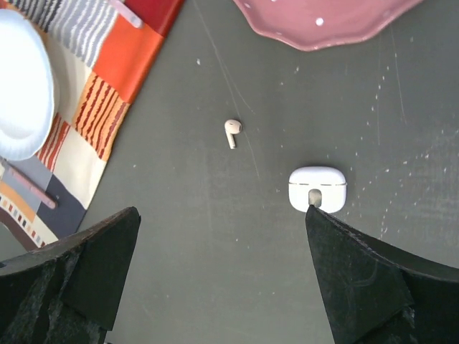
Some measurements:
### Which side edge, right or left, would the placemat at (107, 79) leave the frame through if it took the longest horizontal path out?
right

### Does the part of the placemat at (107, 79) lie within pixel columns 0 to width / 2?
yes

